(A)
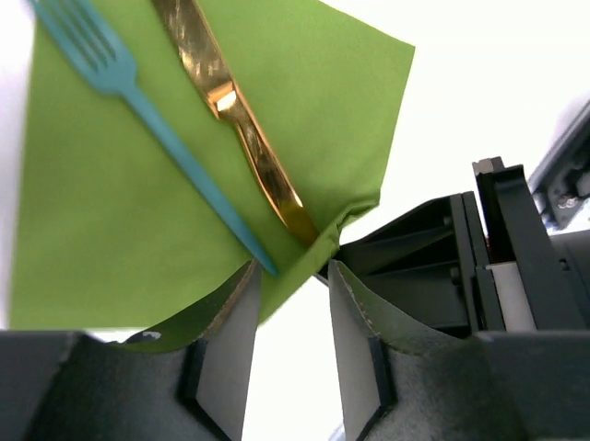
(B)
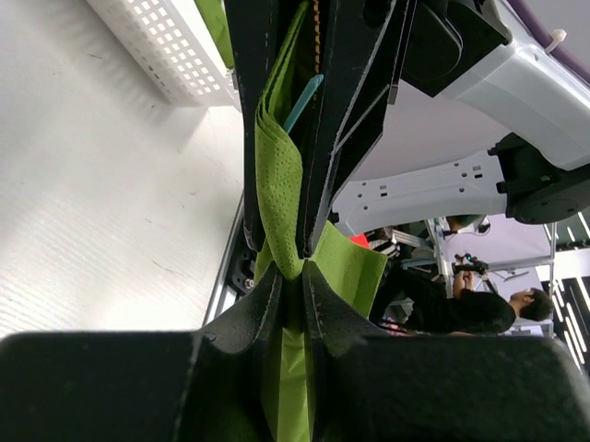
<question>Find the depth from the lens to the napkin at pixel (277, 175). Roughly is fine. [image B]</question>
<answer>In camera coordinates, the napkin at pixel (277, 175) has a depth of 0.11 meters.</answer>
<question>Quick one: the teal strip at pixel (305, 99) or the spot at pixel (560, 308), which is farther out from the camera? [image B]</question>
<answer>Measured from the camera, the farther of the spot at pixel (560, 308) and the teal strip at pixel (305, 99) is the spot at pixel (560, 308).</answer>
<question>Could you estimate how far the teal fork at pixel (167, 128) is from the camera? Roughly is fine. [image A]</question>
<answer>The teal fork at pixel (167, 128) appears at a camera distance of 0.18 meters.</answer>
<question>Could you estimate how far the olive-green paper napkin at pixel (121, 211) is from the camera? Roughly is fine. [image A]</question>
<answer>The photo places the olive-green paper napkin at pixel (121, 211) at a depth of 0.17 meters.</answer>
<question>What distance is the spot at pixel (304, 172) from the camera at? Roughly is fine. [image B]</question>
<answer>Along the camera's viewing axis, the spot at pixel (304, 172) is 0.12 meters out.</answer>
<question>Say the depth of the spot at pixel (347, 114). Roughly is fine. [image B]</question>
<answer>The spot at pixel (347, 114) sits 0.12 meters from the camera.</answer>
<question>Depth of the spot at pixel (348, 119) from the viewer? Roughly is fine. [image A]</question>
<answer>The range from the camera to the spot at pixel (348, 119) is 0.23 meters.</answer>
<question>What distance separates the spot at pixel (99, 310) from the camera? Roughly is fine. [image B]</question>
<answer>The depth of the spot at pixel (99, 310) is 0.32 meters.</answer>
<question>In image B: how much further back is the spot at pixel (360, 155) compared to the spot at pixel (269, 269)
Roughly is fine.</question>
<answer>Depth-wise, the spot at pixel (360, 155) exceeds the spot at pixel (269, 269) by 0.03 meters.</answer>
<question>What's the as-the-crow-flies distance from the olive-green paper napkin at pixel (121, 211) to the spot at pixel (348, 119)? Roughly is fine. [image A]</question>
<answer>The direct distance between the olive-green paper napkin at pixel (121, 211) and the spot at pixel (348, 119) works out to 0.14 meters.</answer>
